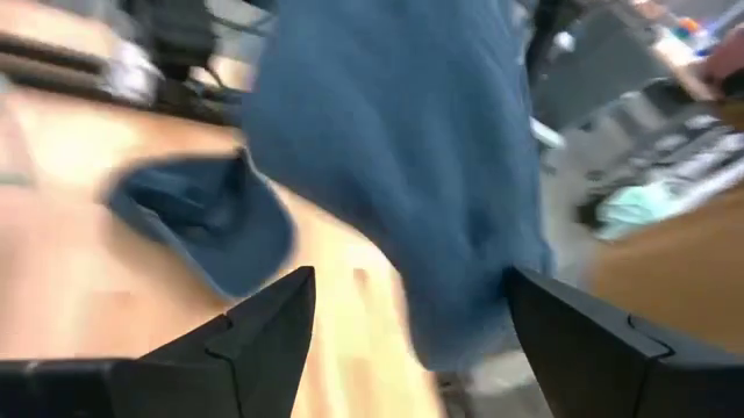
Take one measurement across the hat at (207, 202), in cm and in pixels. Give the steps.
Actual size ≈ 20.5 cm
Endpoints: (154, 163), (283, 259)
Size in the image = √((283 − 154)² + (259 − 163)²) = 161 px
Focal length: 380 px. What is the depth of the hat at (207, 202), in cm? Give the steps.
Depth = focal length × actual size / size in the image = 380 × 20.5 / 161 = 48.4 cm
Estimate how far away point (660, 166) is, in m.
3.284
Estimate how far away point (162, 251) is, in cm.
45.9
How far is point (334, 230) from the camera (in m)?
0.603
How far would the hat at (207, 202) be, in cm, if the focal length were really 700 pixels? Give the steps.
Depth = focal length × actual size / size in the image = 700 × 20.5 / 161 = 89.1 cm
